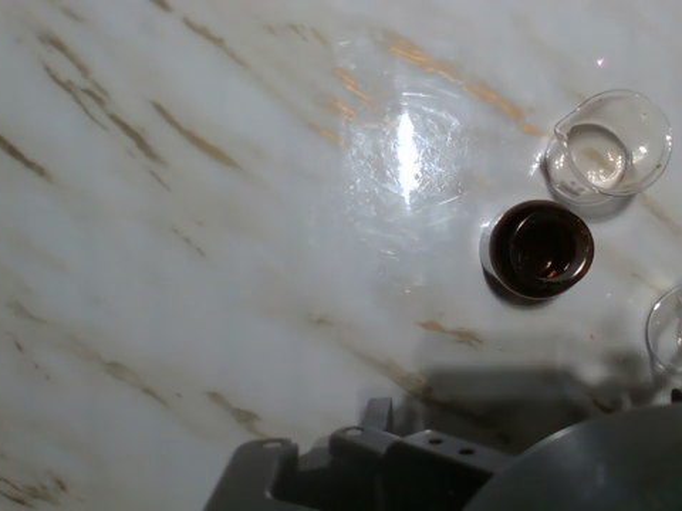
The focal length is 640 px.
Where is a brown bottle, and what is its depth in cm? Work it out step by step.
Position in the image: (539, 240)
Edge pixels: (502, 214), (573, 285)
Size in the image = sqrt((573 - 502)^2 + (285 - 214)^2) = 100 px
Real size ≈ 5.5 cm
Distance = focal length * real size / size in the image = 640 * 5.5 / 100 = 35.2 cm
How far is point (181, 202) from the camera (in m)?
0.427
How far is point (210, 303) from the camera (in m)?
0.428
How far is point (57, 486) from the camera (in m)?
0.429
